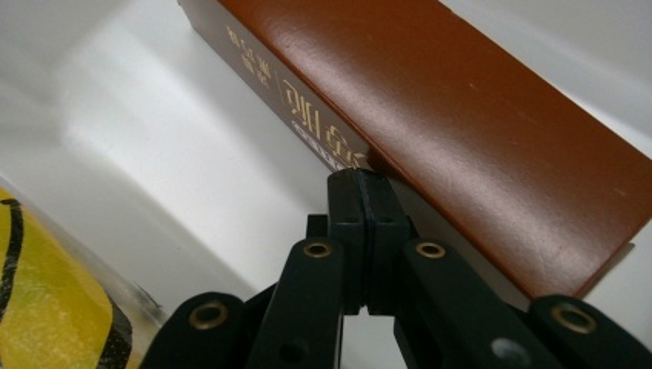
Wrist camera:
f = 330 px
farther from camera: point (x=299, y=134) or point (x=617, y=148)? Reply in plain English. Comparing point (x=299, y=134) with point (x=617, y=148), the object at greater depth is point (x=299, y=134).
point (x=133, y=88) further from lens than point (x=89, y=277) Yes
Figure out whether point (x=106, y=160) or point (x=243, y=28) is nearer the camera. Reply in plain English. From the camera's viewpoint, the closer of point (x=243, y=28) and point (x=106, y=160) is point (x=243, y=28).
